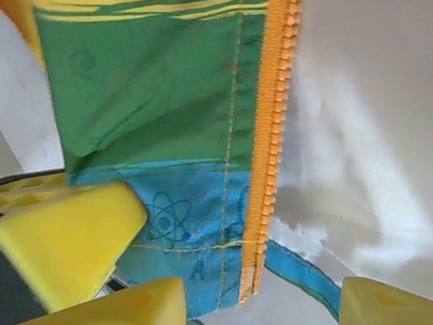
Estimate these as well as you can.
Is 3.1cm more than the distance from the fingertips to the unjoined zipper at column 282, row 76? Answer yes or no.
no
